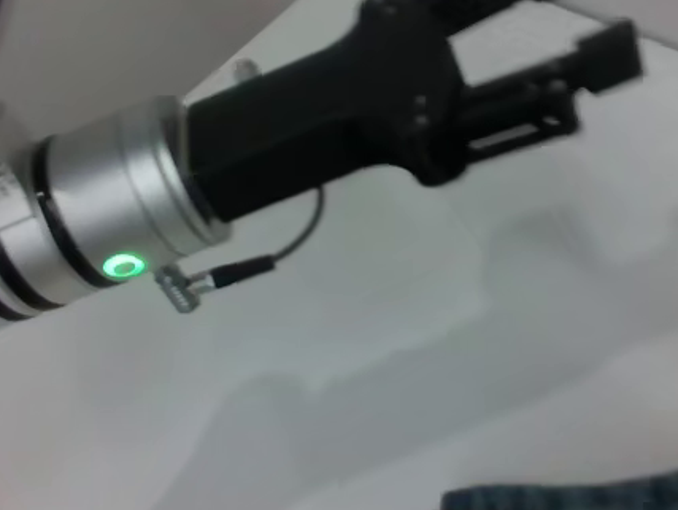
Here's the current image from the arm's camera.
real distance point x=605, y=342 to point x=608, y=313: 1.6 cm
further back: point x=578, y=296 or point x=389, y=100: point x=578, y=296
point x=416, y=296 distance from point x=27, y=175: 25.5 cm
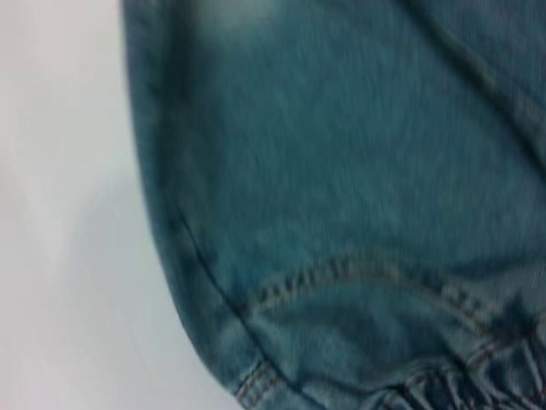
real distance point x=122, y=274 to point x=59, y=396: 6.8 cm
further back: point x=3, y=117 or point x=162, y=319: point x=3, y=117
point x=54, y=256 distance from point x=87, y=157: 5.8 cm
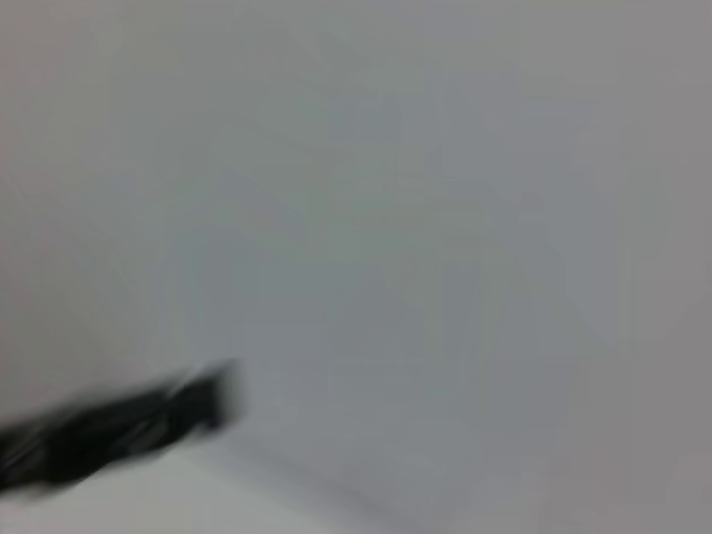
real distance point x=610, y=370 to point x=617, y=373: 0.4 cm
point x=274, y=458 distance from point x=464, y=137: 33.4 cm
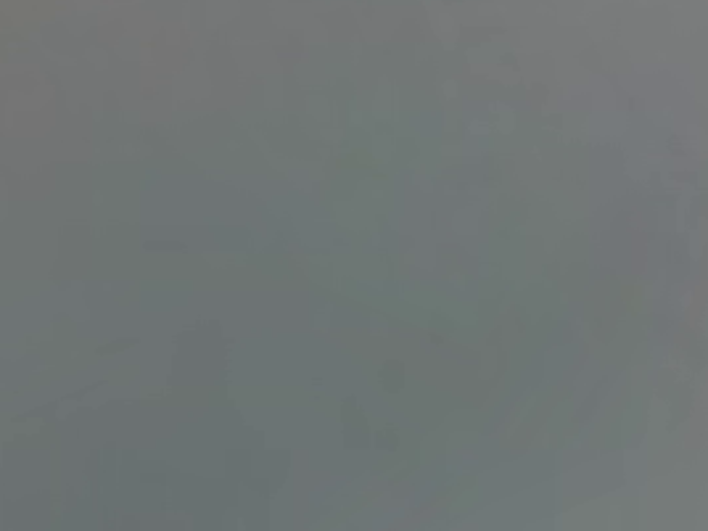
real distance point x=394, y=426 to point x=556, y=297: 5.5 cm
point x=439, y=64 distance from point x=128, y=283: 9.1 cm
